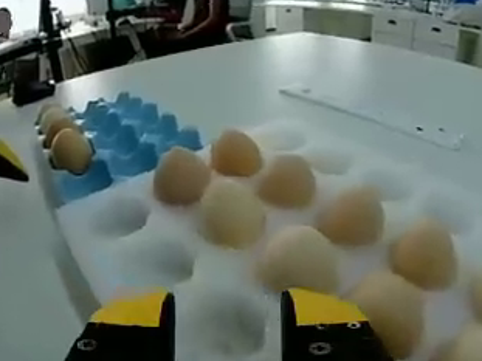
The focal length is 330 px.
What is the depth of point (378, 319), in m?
0.11
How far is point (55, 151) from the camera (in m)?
0.27
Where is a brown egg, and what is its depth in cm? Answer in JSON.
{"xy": [237, 158], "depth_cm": 24.3}
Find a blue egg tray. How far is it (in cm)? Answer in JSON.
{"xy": [130, 132], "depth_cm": 32.0}
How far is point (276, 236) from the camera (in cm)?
15.8
